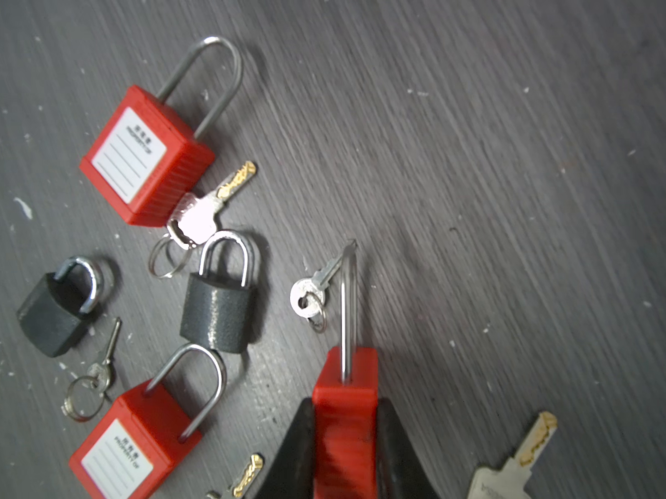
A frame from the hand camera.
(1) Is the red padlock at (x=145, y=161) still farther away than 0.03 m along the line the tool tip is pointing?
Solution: yes
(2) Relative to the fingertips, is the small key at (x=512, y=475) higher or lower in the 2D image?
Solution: lower
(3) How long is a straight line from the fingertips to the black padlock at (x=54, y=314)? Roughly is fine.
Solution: 16 cm
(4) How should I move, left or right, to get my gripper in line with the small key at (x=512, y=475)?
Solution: right
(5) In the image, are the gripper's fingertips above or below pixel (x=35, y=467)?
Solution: above
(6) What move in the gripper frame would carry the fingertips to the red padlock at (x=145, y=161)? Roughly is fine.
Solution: left by 9 cm, up by 7 cm, forward by 6 cm
